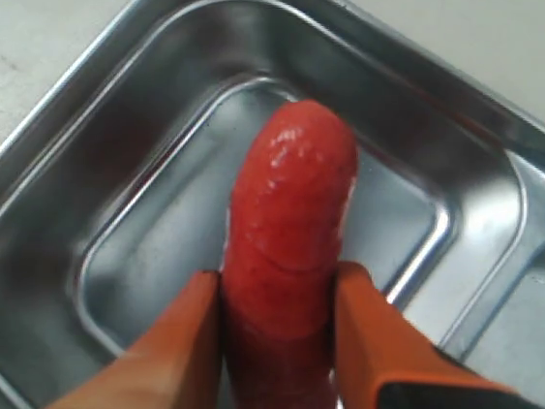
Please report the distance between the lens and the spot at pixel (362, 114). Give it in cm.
17.7 cm

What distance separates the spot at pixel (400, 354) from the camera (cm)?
8.0 cm

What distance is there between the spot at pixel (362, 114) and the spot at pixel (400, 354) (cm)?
11.4 cm

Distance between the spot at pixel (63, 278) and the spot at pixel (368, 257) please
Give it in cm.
11.5 cm

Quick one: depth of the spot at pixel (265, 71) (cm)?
18.6 cm

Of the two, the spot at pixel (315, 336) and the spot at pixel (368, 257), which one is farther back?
the spot at pixel (368, 257)

